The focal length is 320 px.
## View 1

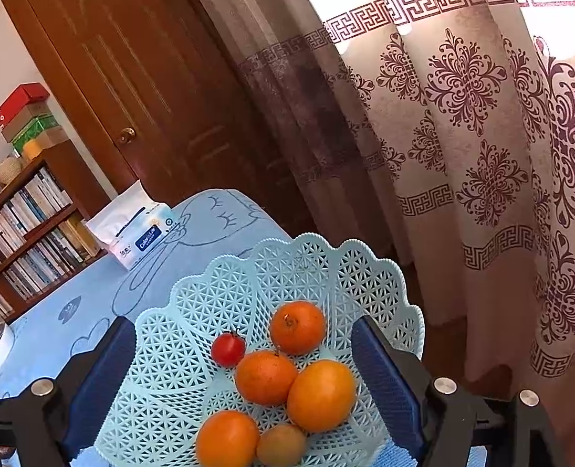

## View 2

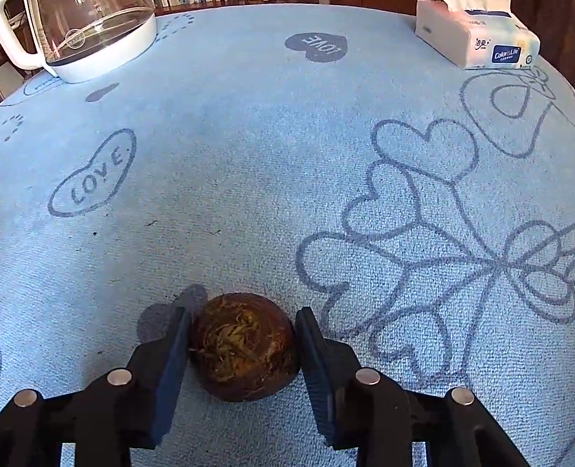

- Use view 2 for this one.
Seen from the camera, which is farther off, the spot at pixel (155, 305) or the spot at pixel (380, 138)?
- the spot at pixel (380, 138)
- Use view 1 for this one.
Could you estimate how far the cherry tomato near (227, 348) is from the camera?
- 8.8 inches
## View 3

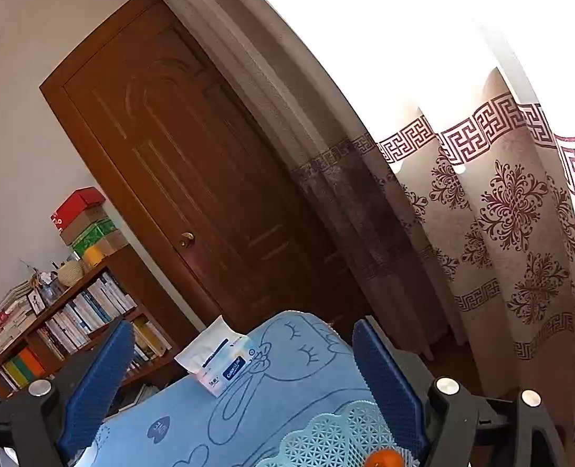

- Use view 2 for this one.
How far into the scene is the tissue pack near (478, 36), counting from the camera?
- 8.7 inches
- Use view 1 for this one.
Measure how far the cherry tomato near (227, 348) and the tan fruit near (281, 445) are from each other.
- 3.7 inches
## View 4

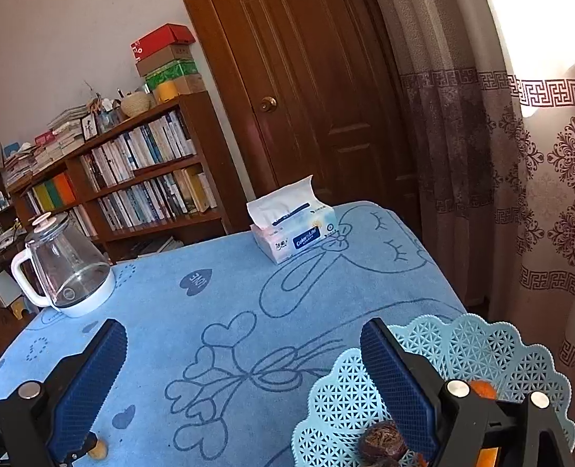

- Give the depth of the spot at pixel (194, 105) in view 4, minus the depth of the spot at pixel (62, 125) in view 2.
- 39.1 inches
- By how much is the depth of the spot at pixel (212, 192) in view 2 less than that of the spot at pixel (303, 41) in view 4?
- 39.4 inches
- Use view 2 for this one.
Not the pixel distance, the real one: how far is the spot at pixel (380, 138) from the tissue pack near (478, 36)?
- 7.1 inches
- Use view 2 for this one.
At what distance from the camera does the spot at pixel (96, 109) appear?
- 9.2 inches
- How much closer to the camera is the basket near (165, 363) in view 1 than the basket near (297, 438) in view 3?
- 2.4 inches
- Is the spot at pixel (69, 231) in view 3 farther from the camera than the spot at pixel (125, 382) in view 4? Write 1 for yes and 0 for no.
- 1
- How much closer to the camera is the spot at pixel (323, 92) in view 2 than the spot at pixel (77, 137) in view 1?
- 38.5 inches
